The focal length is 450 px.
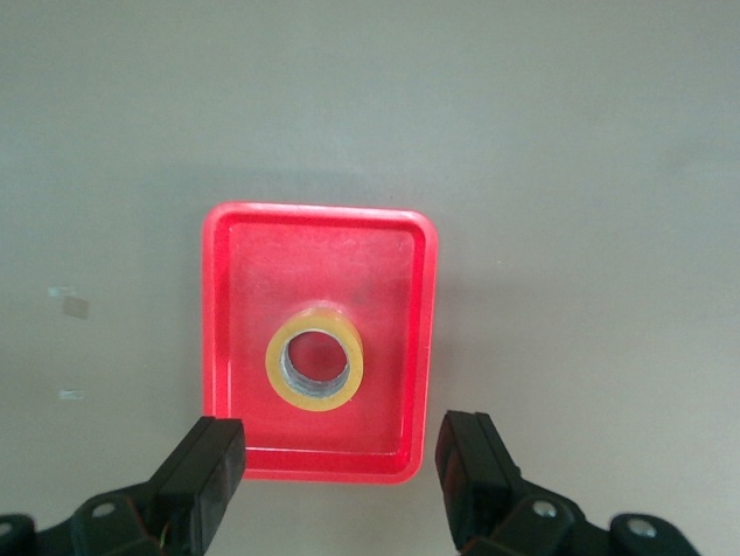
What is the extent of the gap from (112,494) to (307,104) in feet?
1.50

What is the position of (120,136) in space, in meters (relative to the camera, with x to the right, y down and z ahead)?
(-0.287, -0.163, 0.519)

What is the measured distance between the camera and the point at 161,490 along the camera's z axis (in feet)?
0.53

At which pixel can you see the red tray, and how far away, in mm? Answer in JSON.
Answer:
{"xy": [231, 291], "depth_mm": 544}

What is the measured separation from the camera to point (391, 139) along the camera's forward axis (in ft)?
1.71

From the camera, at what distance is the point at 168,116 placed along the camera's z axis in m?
0.52

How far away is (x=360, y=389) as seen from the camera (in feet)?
1.84

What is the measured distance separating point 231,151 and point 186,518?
0.44m

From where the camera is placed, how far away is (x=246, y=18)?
50.2 centimetres

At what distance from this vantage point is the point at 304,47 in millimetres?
506

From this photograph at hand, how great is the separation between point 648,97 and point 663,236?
16.3 cm

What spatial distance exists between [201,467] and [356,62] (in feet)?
1.51

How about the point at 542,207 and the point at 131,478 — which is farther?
the point at 131,478

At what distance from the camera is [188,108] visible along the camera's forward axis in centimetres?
51.5

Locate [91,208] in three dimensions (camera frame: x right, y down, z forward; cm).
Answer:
(-32.8, -8.2, 53.1)

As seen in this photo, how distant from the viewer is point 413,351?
0.54 metres

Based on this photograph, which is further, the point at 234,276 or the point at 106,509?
the point at 234,276
